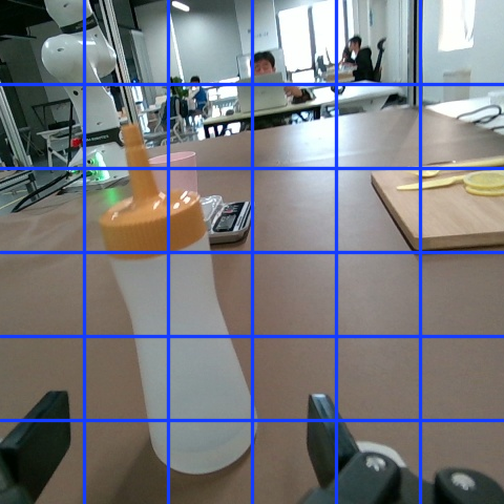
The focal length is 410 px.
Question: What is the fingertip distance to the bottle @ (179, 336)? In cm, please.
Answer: around 2.9 centimeters

